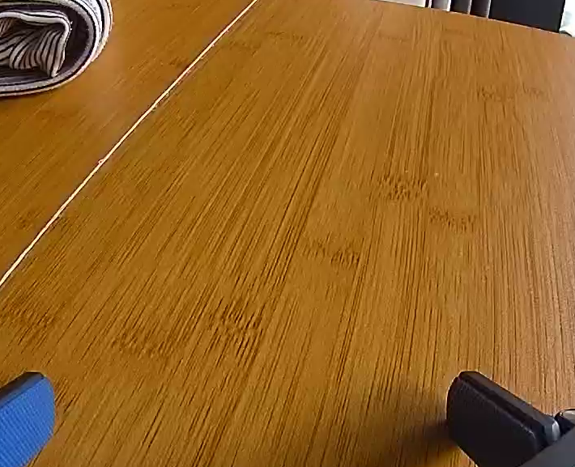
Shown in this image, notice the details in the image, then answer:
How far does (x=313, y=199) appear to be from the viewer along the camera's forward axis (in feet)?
0.74

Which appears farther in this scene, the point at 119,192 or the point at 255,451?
the point at 119,192

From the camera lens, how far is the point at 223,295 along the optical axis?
0.610 feet

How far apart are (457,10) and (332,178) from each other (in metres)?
1.00

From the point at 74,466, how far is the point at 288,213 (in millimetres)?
118

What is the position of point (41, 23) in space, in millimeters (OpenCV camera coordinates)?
(-117, -101, 261)

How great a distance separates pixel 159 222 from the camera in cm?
21.2

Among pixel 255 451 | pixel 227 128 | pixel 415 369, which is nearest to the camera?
pixel 255 451

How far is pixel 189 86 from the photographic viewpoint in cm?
29.7

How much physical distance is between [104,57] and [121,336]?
0.21 meters

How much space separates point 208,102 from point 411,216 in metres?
0.12

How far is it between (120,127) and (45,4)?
2.91 inches

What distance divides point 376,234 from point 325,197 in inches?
1.04

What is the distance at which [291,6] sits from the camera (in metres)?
0.40

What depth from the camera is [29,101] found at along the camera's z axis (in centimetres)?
28.4

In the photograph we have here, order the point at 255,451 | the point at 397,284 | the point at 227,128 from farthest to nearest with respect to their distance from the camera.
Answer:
the point at 227,128, the point at 397,284, the point at 255,451

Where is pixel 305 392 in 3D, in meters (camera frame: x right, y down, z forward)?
(0.005, 0.043, 0.159)

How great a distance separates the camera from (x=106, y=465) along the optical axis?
0.14 m

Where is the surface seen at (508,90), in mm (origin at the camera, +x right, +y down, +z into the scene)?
(122, -78, 310)

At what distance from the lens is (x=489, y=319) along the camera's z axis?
18.2 centimetres

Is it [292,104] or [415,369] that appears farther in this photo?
[292,104]

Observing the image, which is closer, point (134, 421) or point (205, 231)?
point (134, 421)

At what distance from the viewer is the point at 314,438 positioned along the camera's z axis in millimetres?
148
